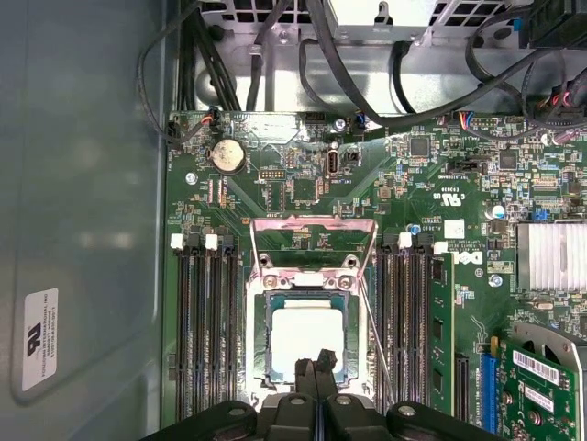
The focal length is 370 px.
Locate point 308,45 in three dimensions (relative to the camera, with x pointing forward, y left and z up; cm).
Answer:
(25.2, -1.1, 12.5)

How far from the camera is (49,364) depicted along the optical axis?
0.407ft

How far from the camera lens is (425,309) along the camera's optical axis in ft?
0.75

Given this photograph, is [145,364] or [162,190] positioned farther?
[162,190]

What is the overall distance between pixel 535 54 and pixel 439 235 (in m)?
0.12

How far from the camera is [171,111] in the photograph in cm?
24.2

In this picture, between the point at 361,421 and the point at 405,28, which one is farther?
the point at 405,28

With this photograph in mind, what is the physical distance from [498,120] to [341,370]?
0.626ft

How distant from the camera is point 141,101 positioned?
200 mm

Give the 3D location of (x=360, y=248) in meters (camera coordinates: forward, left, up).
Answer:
(0.234, -0.044, -0.015)

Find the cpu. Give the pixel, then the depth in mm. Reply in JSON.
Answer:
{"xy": [308, 339], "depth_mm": 222}

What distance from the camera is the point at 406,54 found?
0.25 m

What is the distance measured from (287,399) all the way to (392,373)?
0.14 meters

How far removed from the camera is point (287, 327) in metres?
0.22

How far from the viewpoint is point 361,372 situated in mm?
229

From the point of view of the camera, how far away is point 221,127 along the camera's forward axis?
23.6 cm

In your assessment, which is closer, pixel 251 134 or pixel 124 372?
pixel 124 372

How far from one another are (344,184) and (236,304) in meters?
0.10
